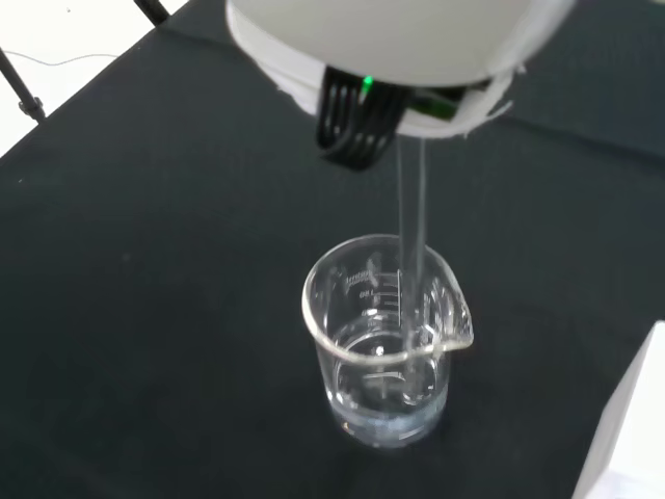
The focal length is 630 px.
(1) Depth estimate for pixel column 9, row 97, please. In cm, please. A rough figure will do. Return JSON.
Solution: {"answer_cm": 167}
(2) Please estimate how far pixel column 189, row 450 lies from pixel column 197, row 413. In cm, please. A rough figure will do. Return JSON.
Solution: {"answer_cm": 2}
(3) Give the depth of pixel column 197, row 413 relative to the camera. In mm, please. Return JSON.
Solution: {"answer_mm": 346}
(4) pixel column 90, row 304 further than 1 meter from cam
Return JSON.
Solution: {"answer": false}
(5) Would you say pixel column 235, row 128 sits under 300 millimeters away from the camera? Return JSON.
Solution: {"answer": false}
